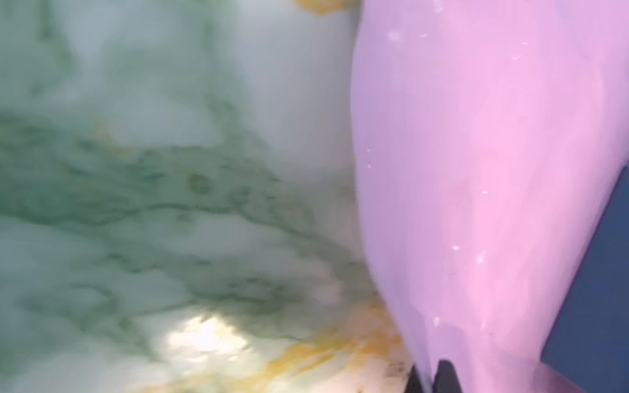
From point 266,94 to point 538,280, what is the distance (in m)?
0.159

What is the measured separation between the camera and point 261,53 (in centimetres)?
9.6

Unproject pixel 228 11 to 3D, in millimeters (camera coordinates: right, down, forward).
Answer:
(-18, -38, 91)

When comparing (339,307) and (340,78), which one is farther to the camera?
(339,307)

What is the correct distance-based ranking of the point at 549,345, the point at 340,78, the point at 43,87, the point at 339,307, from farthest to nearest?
the point at 549,345 → the point at 339,307 → the point at 340,78 → the point at 43,87

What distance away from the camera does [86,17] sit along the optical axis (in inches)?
3.27

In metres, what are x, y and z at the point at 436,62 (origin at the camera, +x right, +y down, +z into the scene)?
(0.036, -0.038, 0.110)

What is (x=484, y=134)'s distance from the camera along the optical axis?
12.6 centimetres

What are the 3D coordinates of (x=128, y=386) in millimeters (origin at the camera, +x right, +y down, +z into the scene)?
(-39, 39, 108)

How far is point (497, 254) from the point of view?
0.151m

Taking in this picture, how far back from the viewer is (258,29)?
9.4 cm

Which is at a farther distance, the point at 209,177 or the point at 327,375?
the point at 327,375

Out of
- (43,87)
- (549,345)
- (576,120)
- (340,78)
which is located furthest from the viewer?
(549,345)

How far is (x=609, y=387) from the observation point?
172 mm

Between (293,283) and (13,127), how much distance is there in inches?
2.61

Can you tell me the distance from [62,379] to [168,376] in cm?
1.9

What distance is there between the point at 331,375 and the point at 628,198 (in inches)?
7.36

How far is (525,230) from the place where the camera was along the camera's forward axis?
0.158 meters

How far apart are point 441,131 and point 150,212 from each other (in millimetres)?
79

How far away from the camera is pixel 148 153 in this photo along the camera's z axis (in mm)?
94

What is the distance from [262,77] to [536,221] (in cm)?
13.5

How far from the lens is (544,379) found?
211 millimetres
